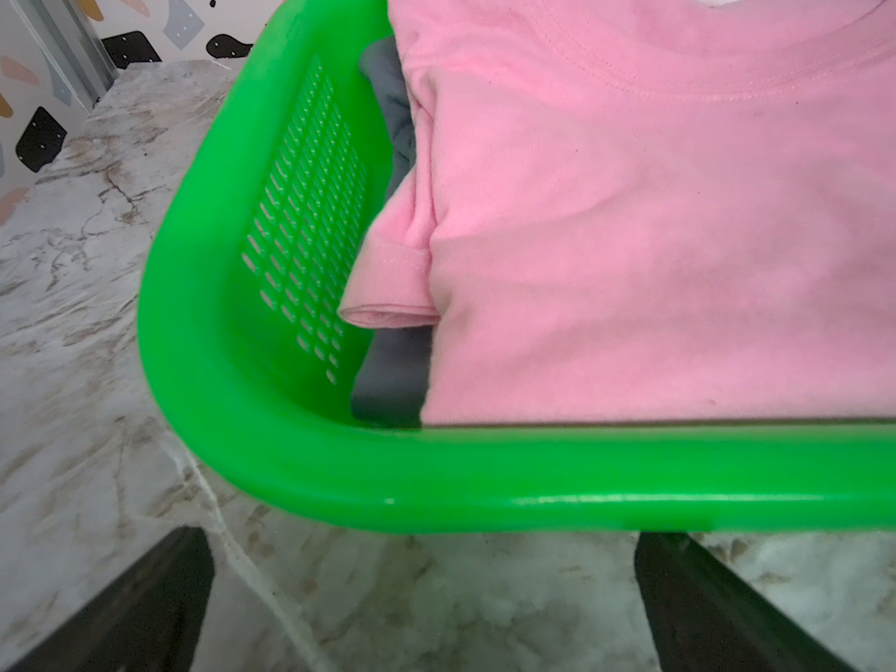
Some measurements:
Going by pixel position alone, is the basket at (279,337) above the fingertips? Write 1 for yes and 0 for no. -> 1.
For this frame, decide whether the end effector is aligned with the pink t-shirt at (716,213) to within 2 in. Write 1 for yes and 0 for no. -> 0
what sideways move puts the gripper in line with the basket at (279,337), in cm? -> Probably 4.7 cm to the left.
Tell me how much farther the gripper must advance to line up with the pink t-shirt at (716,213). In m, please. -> 0.070 m more.
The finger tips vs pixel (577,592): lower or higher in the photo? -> In the photo, the finger tips appear higher than pixel (577,592).
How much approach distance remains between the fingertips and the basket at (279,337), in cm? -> About 5.6 cm, forward only.
